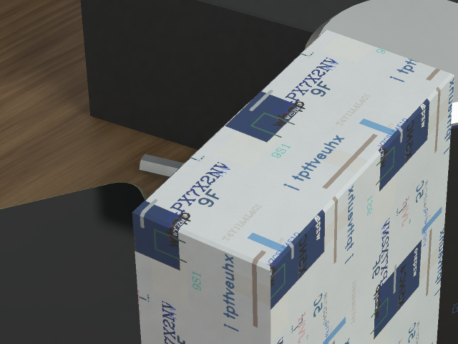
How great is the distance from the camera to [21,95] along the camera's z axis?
2.479 feet

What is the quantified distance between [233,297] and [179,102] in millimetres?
277

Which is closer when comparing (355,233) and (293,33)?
(355,233)

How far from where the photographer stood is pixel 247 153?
464mm

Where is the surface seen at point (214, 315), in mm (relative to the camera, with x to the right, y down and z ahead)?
(-4, 35, 452)

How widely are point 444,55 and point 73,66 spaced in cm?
24.5

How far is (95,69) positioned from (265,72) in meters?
0.077

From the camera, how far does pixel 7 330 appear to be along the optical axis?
63.8 cm

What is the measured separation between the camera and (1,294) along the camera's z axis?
65.2 centimetres

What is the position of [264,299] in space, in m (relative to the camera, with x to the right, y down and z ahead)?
(0.008, 0.030, 0.438)

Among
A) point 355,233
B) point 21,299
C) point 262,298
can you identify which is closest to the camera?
point 262,298

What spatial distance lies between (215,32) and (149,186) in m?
0.066

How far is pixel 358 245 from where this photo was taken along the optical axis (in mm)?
471

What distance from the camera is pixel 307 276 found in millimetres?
451

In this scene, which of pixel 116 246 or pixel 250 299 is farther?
pixel 116 246

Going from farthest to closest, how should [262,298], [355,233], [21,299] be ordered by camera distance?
[21,299], [355,233], [262,298]

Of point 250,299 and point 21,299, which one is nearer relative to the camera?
point 250,299

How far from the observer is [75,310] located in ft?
2.117

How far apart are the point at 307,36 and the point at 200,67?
52 millimetres

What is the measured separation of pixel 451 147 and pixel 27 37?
28.6cm

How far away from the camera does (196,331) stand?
0.460m

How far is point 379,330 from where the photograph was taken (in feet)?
1.657

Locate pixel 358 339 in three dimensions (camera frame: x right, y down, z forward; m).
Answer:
(0.034, 0.044, 0.494)
